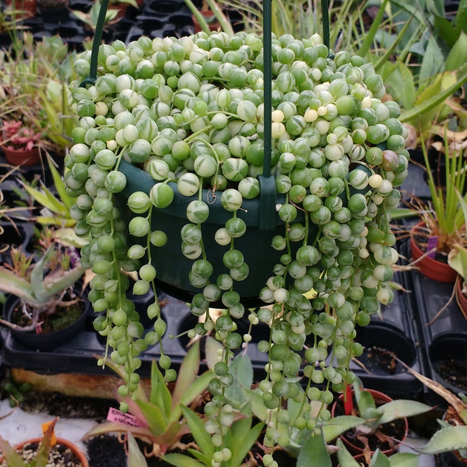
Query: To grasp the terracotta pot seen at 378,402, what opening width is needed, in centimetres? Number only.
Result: 8.8
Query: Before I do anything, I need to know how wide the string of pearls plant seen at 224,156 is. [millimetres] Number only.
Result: 246
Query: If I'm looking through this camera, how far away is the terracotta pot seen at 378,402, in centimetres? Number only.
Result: 86.4
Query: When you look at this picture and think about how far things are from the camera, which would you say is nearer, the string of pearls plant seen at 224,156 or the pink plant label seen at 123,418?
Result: string of pearls plant
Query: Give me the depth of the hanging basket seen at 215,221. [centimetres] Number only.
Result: 51.3
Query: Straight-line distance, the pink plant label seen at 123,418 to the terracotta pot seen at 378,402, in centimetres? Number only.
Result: 29.0
